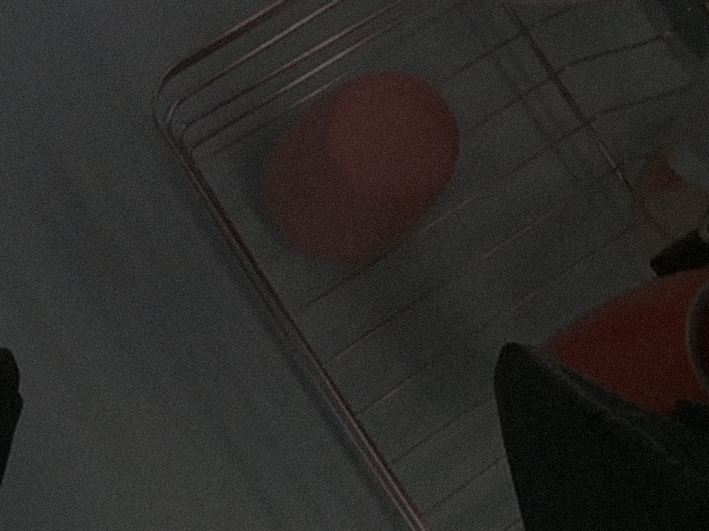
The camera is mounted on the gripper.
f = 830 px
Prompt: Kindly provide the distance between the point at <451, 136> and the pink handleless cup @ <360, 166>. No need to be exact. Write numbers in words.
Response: Forty millimetres

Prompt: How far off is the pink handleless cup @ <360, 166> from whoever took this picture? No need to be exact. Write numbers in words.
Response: Three hundred seventeen millimetres

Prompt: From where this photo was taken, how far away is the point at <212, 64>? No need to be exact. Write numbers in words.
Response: Four hundred forty millimetres

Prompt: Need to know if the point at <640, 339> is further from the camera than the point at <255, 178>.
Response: No

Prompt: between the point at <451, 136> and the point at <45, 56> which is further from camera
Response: The point at <45, 56>

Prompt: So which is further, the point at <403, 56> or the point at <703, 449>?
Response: The point at <403, 56>

